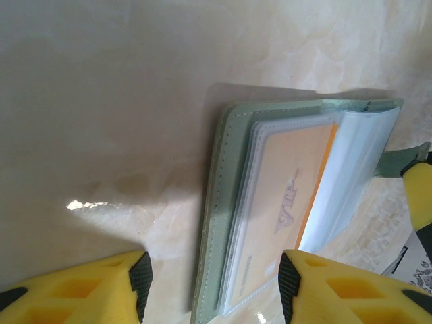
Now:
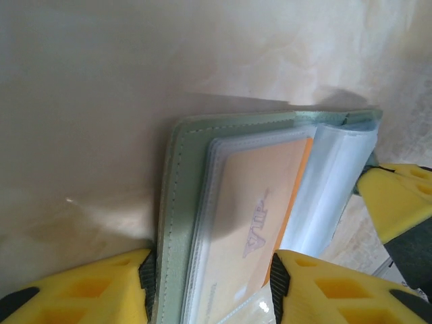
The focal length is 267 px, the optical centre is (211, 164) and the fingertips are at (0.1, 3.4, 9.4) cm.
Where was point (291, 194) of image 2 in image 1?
[318, 175]
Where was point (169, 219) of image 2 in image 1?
[216, 193]
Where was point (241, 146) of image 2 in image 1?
[277, 128]
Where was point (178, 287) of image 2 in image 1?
[219, 258]
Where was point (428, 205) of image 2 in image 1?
out of view
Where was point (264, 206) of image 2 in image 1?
[294, 186]
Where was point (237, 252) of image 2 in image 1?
[269, 229]
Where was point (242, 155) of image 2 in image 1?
[278, 137]
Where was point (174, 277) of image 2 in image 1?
[217, 247]
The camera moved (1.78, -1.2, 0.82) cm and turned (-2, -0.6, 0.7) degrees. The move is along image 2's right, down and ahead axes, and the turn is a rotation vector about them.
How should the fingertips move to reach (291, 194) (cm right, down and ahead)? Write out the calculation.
In image 1: (318, 175)
Lens distortion: small
Corrected for the turn = (318, 175) rotated by (2, 0.6, -0.7) degrees = (321, 164)
Disparity in x = 321 - 291 = 30 px
Pixels from centre = 321 - 211 = 110 px
Depth = (focal length * move right - pixels from centre * move ahead) / disparity = (267 * 1.78 - 110 * 0.82) / 30 = (475.26 - 90.2) / 30 = 385.06 / 30 = 12.8 cm
Right of the camera = (x - centre x) * depth / focal length = (291 - 211) * 12.8 / 267 = 3.8 cm
Down from the camera = (y - centre y) * depth / focal length = (194 - 164) * 12.8 / 267 = 1.4 cm
From the fingertips = (right, down, depth) - fingertips = (3.8, 1.4, 12.8) - (0.1, 3.4, 9.4) = (3.7, -2.0, 3.4) cm
Between the fingers? no
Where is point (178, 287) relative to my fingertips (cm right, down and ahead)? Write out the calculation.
In image 1: (219, 258)
Lens distortion: small
Corrected for the turn = (219, 258) rotated by (2, 0.6, -0.7) degrees = (223, 248)
Disparity in x = 223 - 178 = 45 px
Pixels from centre = 223 - 211 = 12 px
Depth = (focal length * move right - pixels from centre * move ahead) / disparity = (267 * 1.78 - 12 * 0.82) / 45 = (475.26 - 9.84) / 45 = 465.42 / 45 = 10.3 cm
Right of the camera = (x - centre x) * depth / focal length = (178 - 211) * 10.3 / 267 = -1.3 cm
Down from the camera = (y - centre y) * depth / focal length = (287 - 164) * 10.3 / 267 = 4.7 cm
From the fingertips = (right, down, depth) - fingertips = (-1.3, 4.7, 10.3) - (0.1, 3.4, 9.4) = (-1.4, 1.3, 0.9) cm
Between the fingers? maybe
